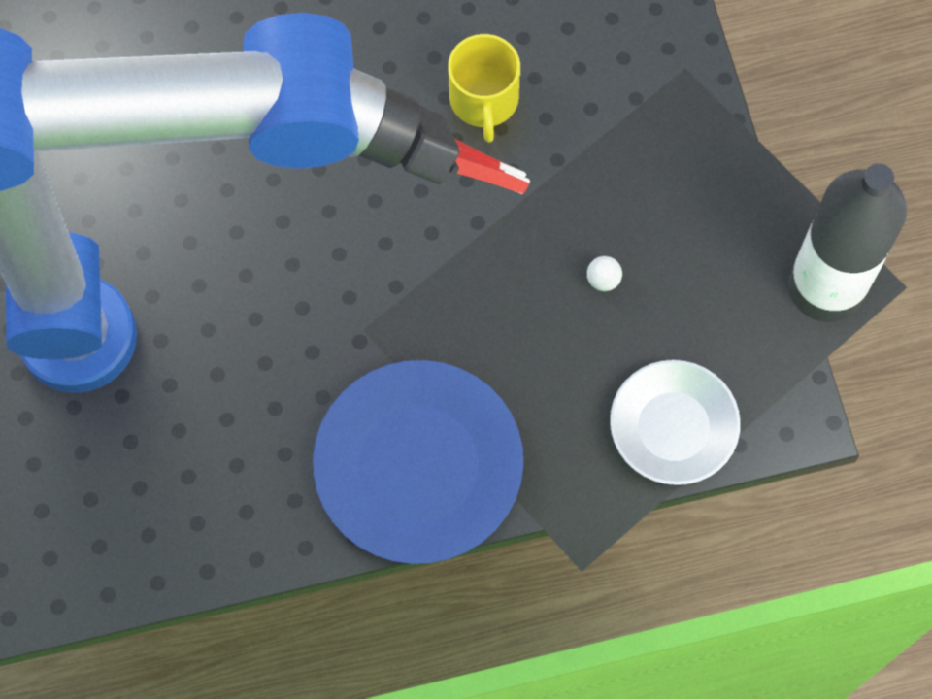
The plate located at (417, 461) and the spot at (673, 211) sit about 0.4 metres from each other.
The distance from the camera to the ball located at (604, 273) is 2.2 metres.
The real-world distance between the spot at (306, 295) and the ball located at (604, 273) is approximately 0.3 metres.
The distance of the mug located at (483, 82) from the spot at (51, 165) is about 0.5 metres.
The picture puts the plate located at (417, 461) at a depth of 2.1 metres.
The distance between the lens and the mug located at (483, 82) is 2.3 metres.
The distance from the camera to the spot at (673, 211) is 2.2 metres.
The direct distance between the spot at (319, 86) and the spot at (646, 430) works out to 0.6 metres.
